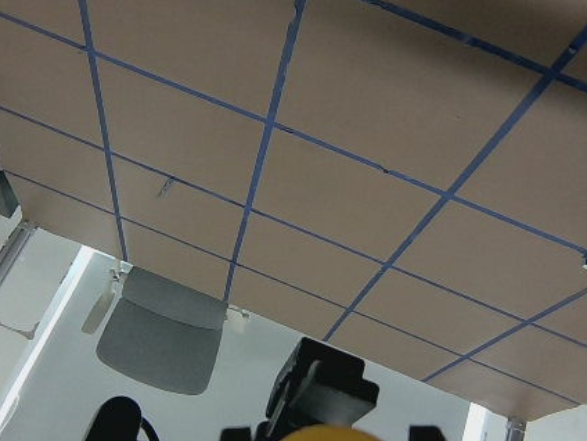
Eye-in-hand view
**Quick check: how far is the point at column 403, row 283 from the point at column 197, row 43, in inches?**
20.9 inches

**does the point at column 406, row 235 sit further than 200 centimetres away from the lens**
nope

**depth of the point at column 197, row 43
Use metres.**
0.707 metres

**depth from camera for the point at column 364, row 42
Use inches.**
24.5 inches

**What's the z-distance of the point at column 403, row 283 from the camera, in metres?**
1.041 metres

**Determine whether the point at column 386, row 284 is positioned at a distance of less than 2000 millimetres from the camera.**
yep

